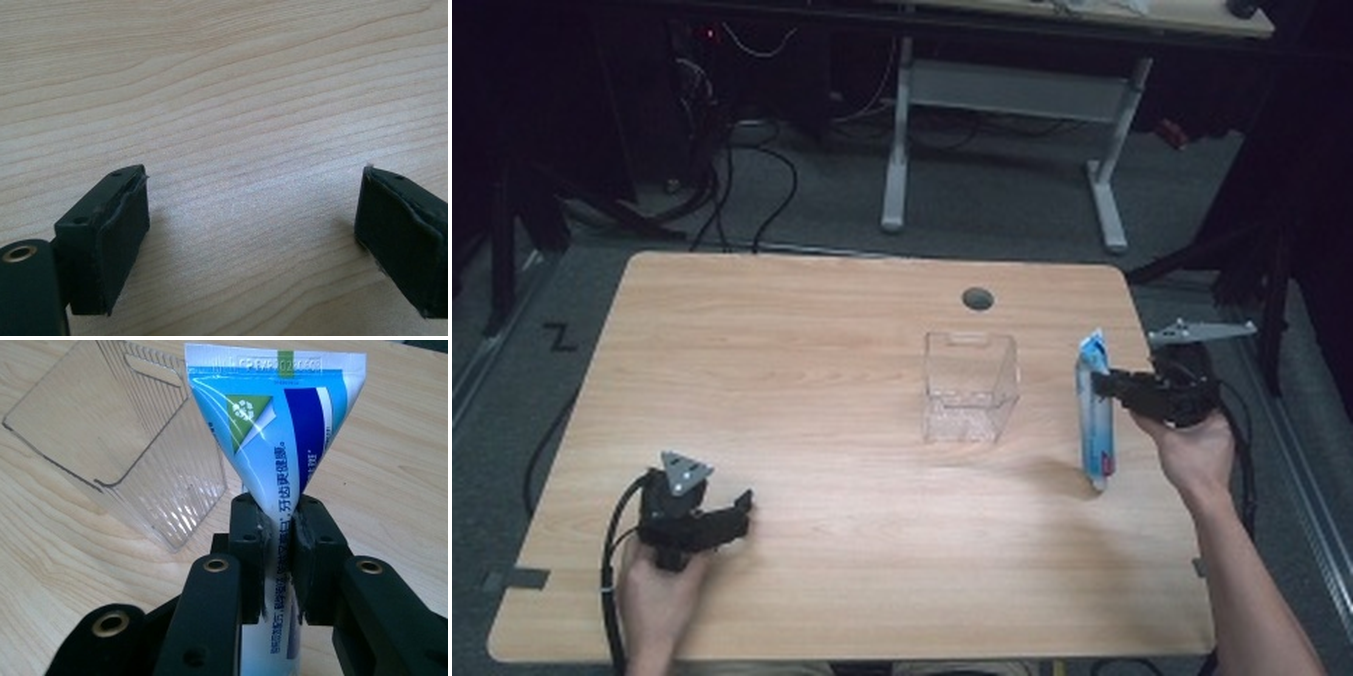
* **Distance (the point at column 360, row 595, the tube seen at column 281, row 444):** 4.3 centimetres.
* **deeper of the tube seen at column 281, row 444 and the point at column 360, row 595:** The tube seen at column 281, row 444.
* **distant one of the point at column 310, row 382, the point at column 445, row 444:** The point at column 445, row 444.
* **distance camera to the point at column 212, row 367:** 8.0 centimetres.
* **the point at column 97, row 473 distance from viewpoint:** 27.3 centimetres.
